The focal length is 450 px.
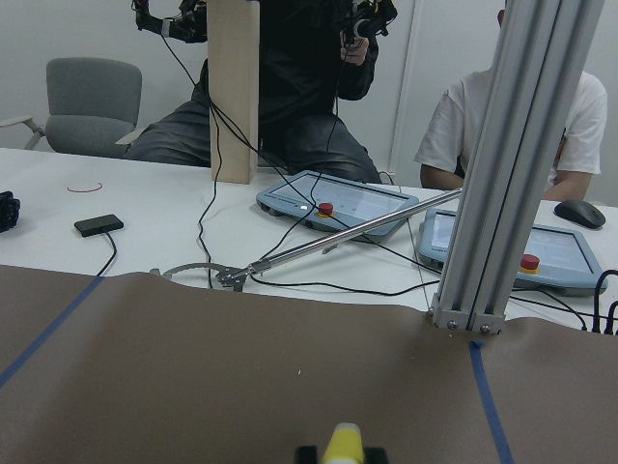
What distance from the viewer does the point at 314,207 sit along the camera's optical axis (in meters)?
0.879

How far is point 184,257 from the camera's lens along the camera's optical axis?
76.2 cm

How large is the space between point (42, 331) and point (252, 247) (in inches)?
16.64

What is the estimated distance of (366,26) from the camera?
100.0cm

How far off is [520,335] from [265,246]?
0.473m

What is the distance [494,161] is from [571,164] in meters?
1.135

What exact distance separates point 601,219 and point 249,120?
32.26 inches

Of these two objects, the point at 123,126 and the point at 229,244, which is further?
the point at 123,126

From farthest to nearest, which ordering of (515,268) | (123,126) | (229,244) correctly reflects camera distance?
1. (123,126)
2. (229,244)
3. (515,268)

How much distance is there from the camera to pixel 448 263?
432 mm

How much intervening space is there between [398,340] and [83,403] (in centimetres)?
27.9

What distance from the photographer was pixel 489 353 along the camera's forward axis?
42.9 cm

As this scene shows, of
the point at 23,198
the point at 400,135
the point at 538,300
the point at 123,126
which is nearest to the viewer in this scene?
the point at 538,300

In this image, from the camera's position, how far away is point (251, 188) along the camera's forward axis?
1.062 metres

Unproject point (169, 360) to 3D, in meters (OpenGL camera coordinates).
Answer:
(-0.123, -0.111, -0.396)

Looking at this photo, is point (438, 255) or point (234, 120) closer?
point (438, 255)

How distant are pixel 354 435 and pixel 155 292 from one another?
35.9 cm

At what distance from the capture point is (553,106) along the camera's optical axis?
356 mm

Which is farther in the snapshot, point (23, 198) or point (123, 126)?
point (123, 126)

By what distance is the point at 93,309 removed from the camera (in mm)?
451

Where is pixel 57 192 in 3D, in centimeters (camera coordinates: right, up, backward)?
(-54.6, 8.9, -97.2)

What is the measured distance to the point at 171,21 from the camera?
1.077 metres

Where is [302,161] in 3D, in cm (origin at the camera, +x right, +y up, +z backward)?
(-1.8, 20.4, -127.0)
